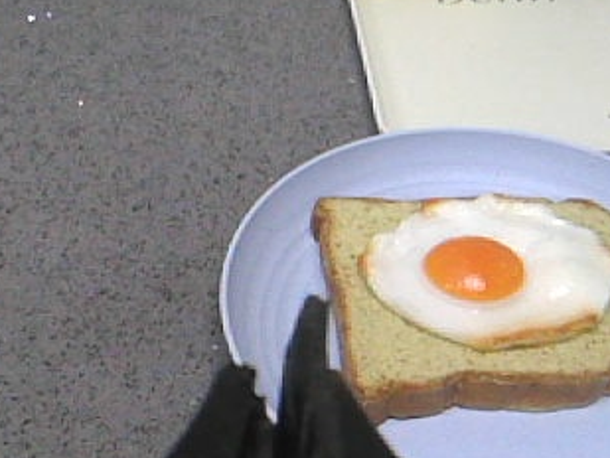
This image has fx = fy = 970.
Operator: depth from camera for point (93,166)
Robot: 49.6 cm
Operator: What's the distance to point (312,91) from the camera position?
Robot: 55.3 cm
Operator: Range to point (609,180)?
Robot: 45.5 cm
